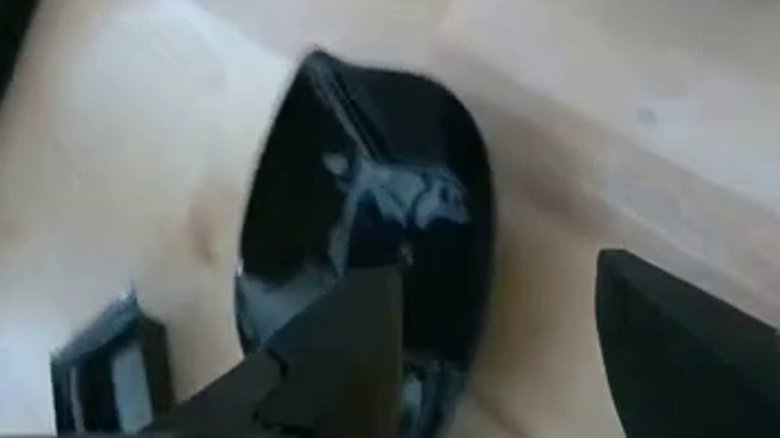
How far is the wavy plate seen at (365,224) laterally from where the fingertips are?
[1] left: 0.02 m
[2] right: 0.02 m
1
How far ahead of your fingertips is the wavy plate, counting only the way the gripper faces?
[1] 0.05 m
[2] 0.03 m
1
